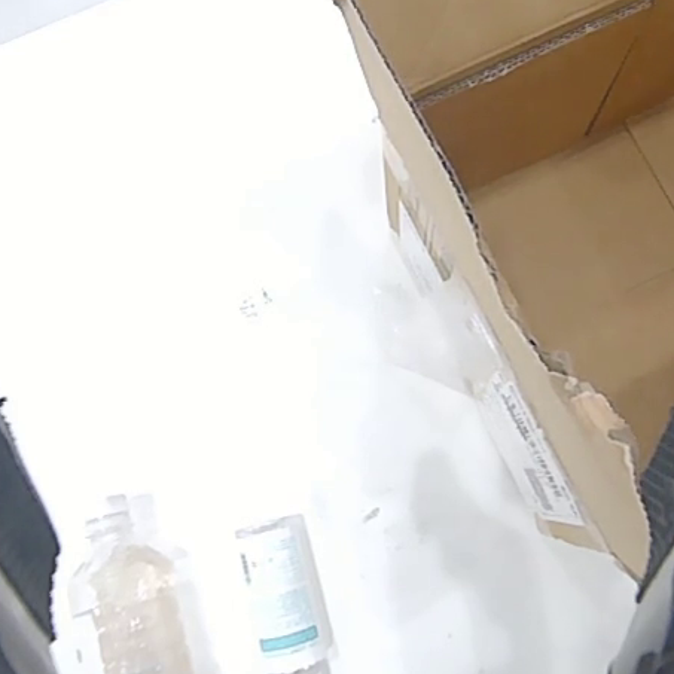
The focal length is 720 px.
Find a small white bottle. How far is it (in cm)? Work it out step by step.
Position in the image: (275, 552)
Edges: (260, 647), (329, 631)
Apparent size = sqrt((329 - 260)**2 + (647 - 631)**2) = 71 px
True size ~ 4.3 cm
Distance = focal length * true size / apparent size = 720 * 4.3 / 71 = 43.6 cm
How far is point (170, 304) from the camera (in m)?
0.51
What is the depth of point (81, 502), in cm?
48.8
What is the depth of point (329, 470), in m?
0.48
